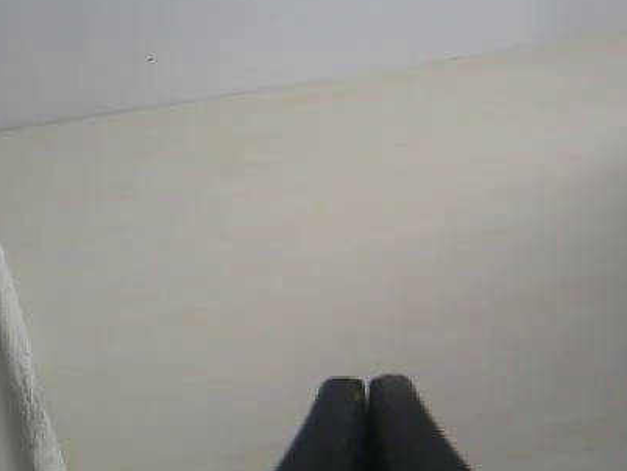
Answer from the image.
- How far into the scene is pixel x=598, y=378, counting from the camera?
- 35.7cm
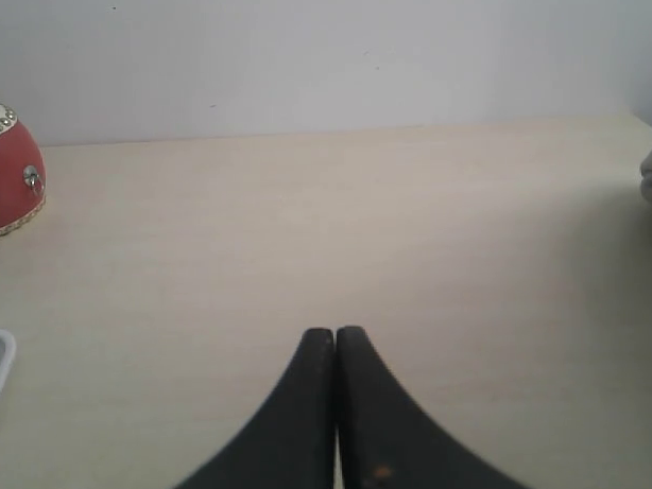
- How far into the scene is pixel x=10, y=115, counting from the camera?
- 49.3cm
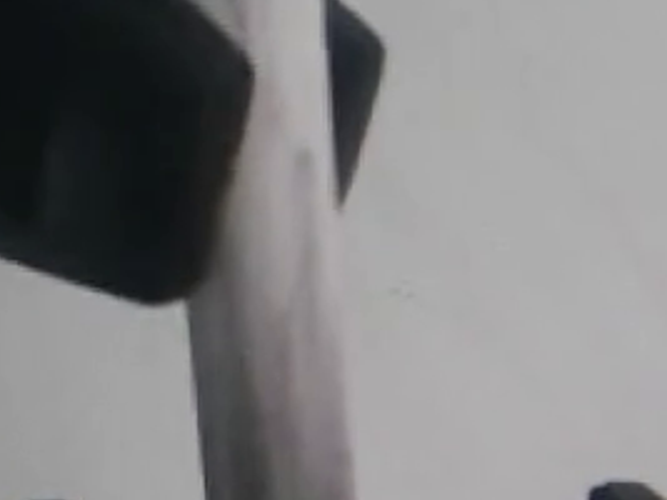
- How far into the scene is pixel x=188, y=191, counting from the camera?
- 9.5cm
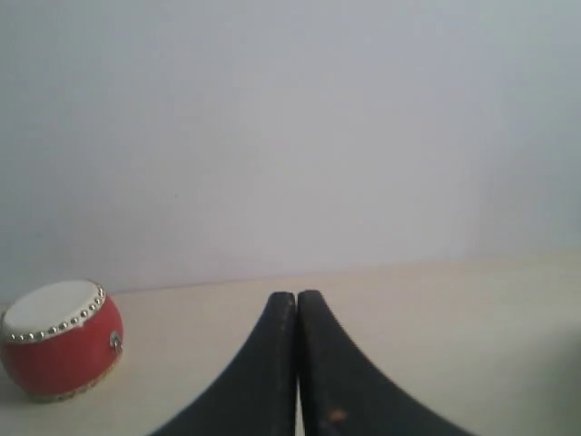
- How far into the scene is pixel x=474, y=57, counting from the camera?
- 57.4cm
